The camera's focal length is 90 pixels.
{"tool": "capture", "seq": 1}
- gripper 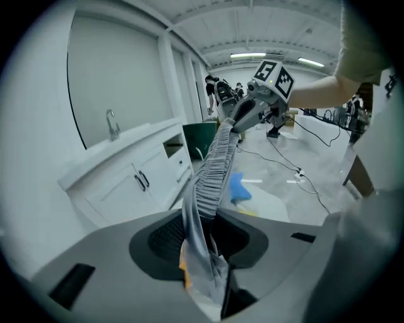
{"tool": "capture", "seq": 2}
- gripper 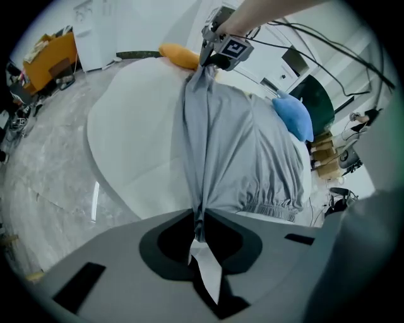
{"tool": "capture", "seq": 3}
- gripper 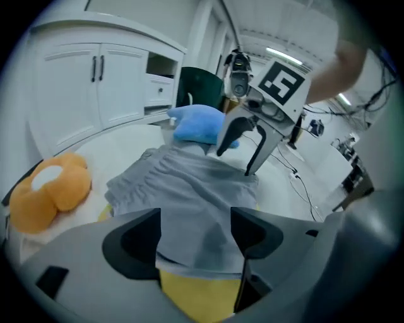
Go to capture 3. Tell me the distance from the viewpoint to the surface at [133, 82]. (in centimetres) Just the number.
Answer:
39
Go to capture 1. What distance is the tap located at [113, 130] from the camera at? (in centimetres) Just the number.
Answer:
63
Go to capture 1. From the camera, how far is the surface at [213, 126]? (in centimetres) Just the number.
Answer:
136
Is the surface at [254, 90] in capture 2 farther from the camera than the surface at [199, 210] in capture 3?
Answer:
Yep.
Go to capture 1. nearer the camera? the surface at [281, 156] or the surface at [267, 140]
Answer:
surface at [281, 156]
